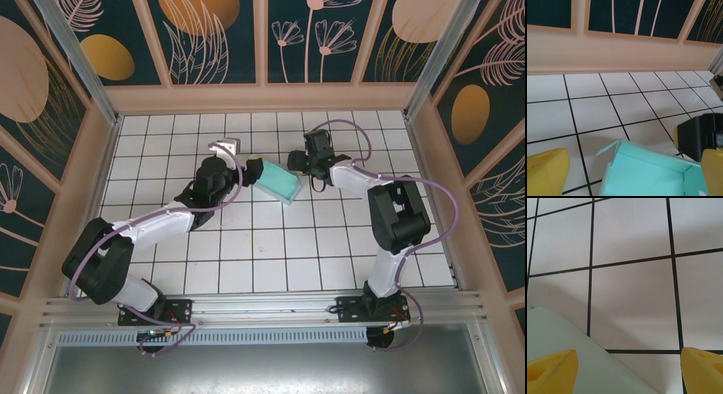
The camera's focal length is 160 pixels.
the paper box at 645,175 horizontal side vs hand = Right.
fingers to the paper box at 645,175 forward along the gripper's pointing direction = 13.4 centimeters.
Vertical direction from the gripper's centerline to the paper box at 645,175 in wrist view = Down.
